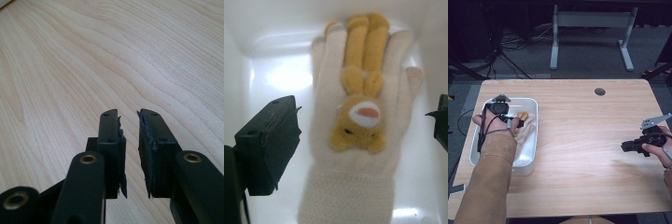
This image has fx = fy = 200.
Which of point <344, 43> or the small orange plush toy at <361, 116> is the shorter distance from the camera? Answer: small orange plush toy at <361, 116>
Next, the distance between point <281, 38> and the small orange plush toy at <361, 116>. Report lengths in inches. Answer: 4.8
What distance is point <406, 166> from the camera at, in inches? Answer: 8.0
Estimate the distance between the camera and point <281, 38>. Report lengths in inches. Answer: 8.7
